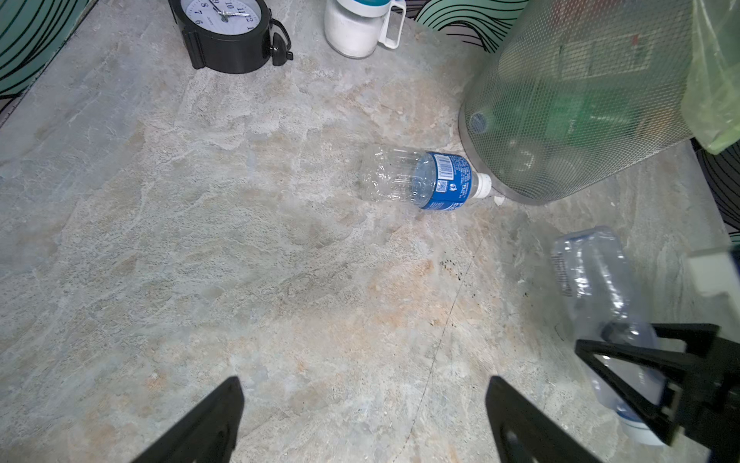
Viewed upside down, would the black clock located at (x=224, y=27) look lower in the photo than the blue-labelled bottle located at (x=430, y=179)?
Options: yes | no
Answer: yes
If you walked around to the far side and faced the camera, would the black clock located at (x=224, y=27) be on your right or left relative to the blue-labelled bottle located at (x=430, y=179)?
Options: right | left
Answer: right
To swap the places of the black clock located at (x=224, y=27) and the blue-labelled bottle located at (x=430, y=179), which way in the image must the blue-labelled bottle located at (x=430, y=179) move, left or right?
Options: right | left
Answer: left
